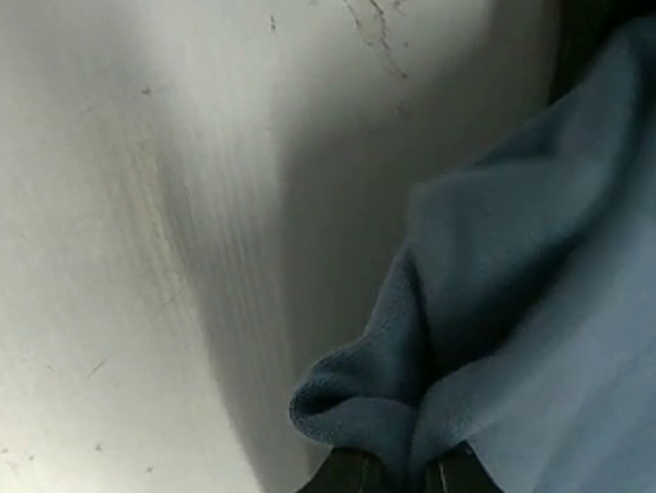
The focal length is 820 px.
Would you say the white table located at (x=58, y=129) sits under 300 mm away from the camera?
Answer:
Yes
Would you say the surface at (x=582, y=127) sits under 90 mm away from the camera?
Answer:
No
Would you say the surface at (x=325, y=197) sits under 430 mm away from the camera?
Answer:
Yes
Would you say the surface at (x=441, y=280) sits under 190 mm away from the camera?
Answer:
Yes
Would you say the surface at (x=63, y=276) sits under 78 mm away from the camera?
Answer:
No
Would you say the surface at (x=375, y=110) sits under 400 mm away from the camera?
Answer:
Yes
